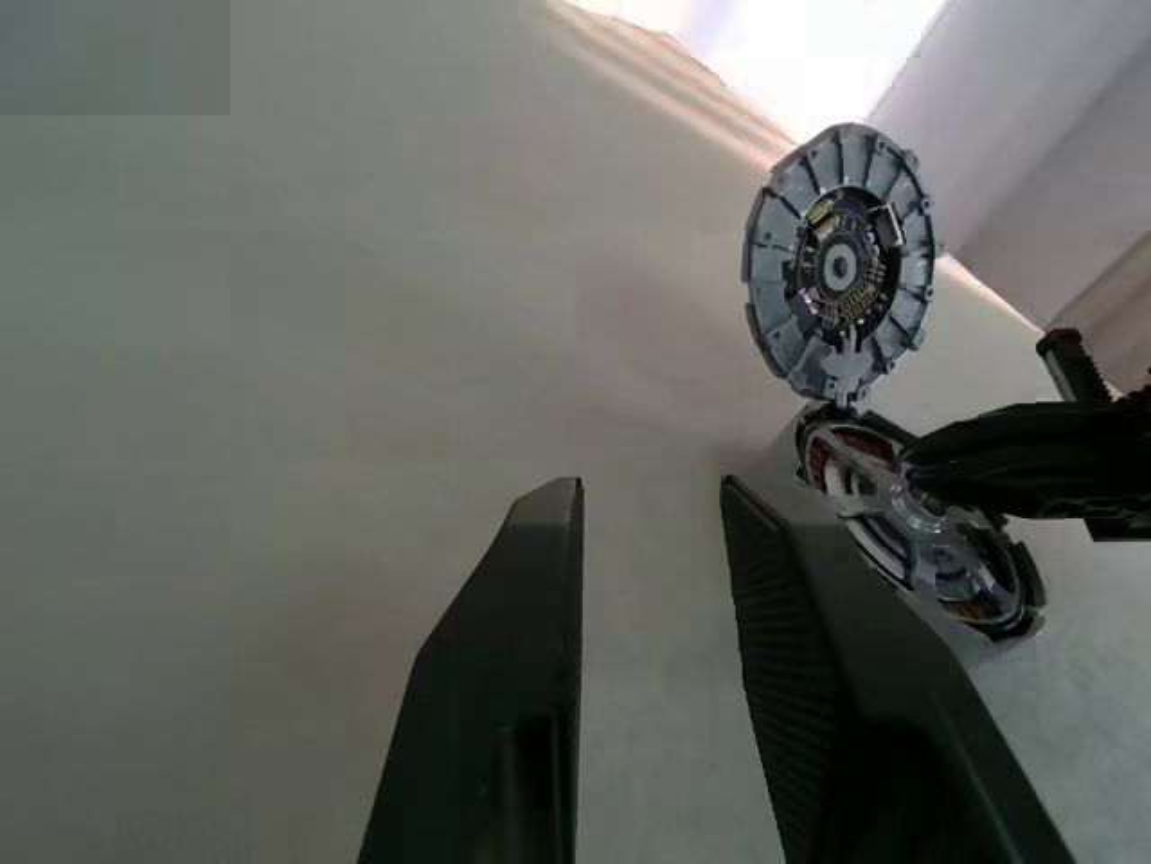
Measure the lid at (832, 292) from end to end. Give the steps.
Actual size ≈ 8.9 cm
Opposite edges: (809, 398), (868, 127)
Size in the image = √((868 − 809)² + (398 − 127)²) = 277 px
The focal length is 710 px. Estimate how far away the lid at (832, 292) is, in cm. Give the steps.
Depth = focal length × actual size ÷ size in the image = 710 × 8.9 ÷ 277 = 22.8 cm
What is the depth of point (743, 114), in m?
0.713
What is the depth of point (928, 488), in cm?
22.2
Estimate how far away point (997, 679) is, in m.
0.245
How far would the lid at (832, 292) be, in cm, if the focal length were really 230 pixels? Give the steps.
Depth = focal length × actual size ÷ size in the image = 230 × 8.9 ÷ 277 = 7.4 cm
